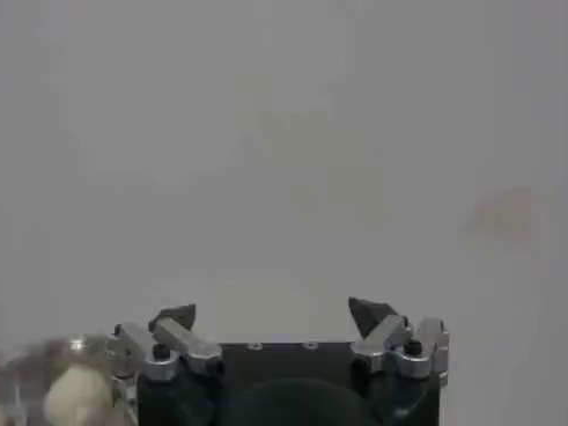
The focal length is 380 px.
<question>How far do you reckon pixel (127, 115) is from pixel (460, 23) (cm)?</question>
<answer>58.6</answer>
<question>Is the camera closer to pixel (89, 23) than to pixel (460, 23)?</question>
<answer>no</answer>
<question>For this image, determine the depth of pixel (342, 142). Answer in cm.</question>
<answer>61.0</answer>
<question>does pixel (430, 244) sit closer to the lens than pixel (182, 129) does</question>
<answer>yes</answer>
